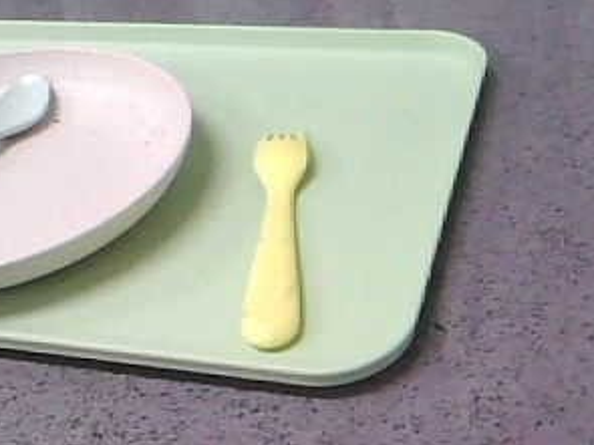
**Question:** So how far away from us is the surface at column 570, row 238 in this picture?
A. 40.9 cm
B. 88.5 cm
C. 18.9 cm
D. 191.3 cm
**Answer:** A

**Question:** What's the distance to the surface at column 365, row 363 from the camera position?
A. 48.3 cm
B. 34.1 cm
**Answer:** B

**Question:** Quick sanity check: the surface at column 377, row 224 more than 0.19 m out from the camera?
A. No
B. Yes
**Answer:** B

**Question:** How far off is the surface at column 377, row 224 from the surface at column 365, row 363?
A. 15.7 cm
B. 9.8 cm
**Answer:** B

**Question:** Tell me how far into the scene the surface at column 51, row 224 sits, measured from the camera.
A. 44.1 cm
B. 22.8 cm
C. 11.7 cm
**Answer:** A

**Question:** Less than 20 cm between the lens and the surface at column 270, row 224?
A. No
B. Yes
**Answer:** A

